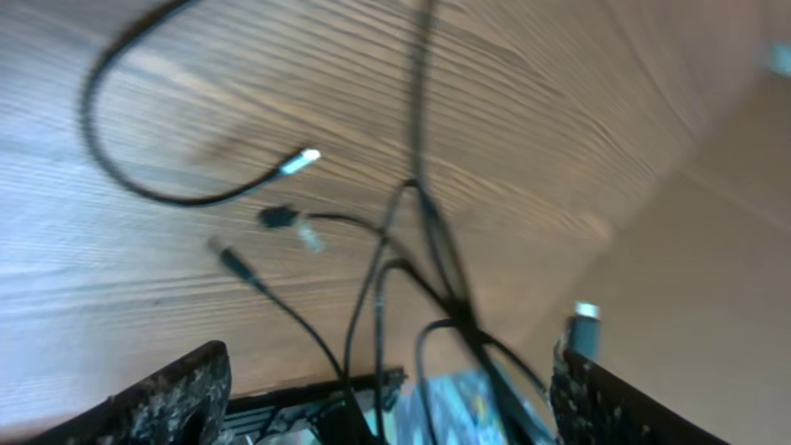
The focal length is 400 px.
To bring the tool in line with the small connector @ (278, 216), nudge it left.
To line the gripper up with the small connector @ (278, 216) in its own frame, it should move 10 centimeters left and 8 centimeters down.
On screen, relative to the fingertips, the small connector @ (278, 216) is higher.
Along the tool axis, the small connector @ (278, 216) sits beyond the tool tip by 24 centimeters.
